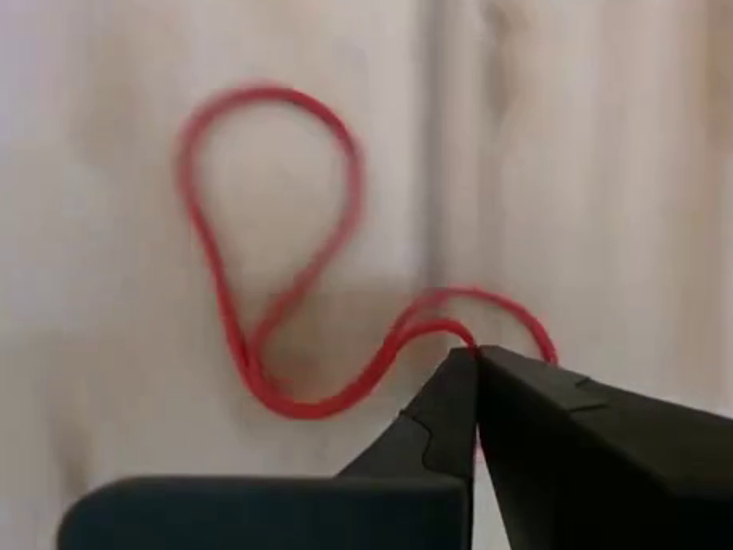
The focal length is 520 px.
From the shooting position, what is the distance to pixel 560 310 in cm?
12.6

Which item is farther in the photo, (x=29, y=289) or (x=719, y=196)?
(x=719, y=196)

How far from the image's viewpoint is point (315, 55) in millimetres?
110

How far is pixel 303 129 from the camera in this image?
111mm

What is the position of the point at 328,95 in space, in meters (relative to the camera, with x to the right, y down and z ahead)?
(-0.008, -0.038, 0.112)

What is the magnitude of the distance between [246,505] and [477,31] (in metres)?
0.11

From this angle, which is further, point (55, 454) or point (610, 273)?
point (610, 273)

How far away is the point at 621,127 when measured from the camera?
0.12 m

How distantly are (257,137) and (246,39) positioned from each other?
0.064 ft

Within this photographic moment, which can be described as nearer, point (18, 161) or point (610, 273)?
point (18, 161)

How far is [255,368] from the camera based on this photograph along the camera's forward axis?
113mm

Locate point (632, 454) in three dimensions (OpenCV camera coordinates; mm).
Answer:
(26, 17, 47)

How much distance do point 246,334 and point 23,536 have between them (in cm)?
5.6

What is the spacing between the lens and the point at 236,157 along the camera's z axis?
0.359 ft

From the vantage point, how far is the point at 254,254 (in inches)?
4.38

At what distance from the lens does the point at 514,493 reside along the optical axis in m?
0.08
